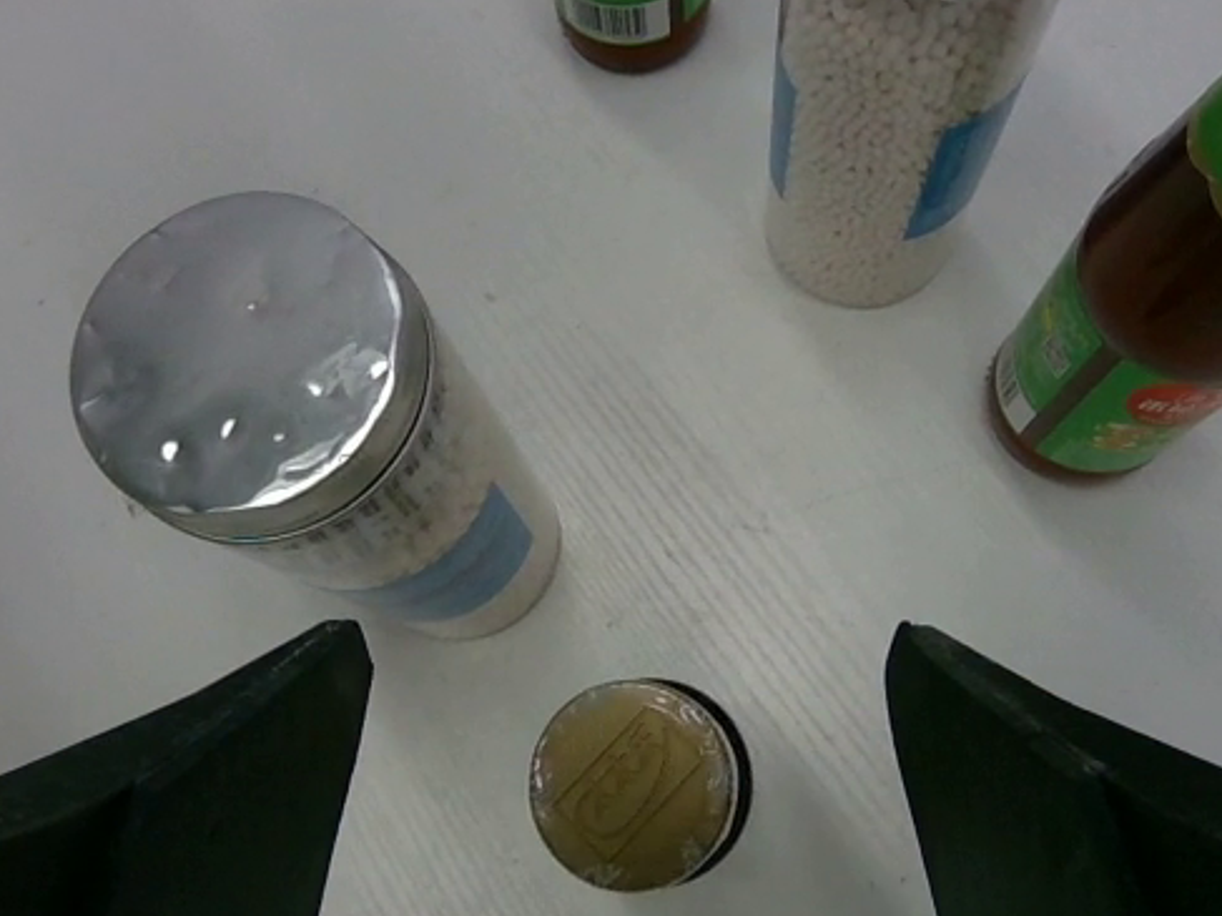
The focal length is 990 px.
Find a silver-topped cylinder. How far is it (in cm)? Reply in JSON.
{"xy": [269, 385], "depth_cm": 15.1}
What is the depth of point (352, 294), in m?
0.154
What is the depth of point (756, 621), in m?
0.282
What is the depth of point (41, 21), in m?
0.360
